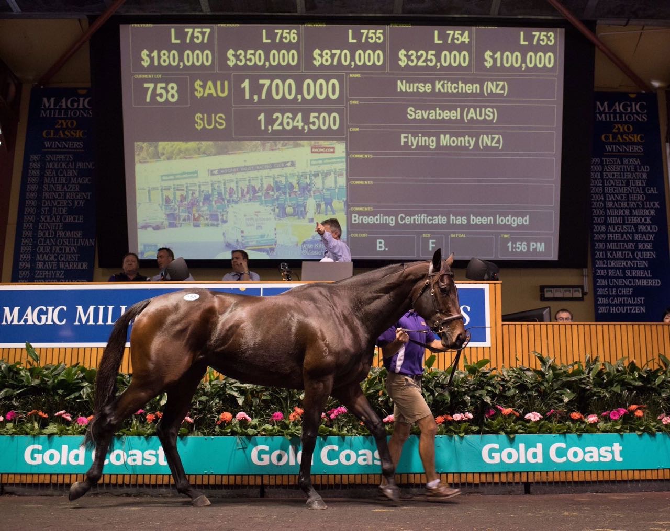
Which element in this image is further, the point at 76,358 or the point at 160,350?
the point at 76,358

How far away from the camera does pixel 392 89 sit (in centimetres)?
1309

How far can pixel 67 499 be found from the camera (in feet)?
22.1

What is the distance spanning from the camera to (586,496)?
271 inches

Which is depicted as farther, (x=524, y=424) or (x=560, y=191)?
(x=560, y=191)

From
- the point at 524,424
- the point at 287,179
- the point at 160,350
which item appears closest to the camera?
the point at 160,350

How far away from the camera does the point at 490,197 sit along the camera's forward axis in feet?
43.2

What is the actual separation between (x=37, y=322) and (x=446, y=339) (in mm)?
4420

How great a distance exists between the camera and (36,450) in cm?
716

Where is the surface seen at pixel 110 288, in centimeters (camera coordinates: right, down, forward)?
(-224, 23, 848)

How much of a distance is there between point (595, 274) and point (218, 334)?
9.59m

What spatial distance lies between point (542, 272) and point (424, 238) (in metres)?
2.46

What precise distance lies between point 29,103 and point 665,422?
1200cm

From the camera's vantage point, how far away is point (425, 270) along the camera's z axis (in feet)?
20.9

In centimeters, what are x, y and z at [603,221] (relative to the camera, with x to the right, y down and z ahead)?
(458, -75, 1444)

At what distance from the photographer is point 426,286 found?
20.7 ft

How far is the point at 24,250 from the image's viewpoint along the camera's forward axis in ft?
47.2

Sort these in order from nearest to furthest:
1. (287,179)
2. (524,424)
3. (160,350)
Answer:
1. (160,350)
2. (524,424)
3. (287,179)

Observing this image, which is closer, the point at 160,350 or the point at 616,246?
the point at 160,350

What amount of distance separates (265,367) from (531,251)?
7.84 m

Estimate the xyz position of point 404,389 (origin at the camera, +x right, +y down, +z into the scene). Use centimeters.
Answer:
(54, 97, 658)

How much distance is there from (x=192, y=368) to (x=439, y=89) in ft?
26.4

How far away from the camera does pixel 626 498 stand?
22.1 ft
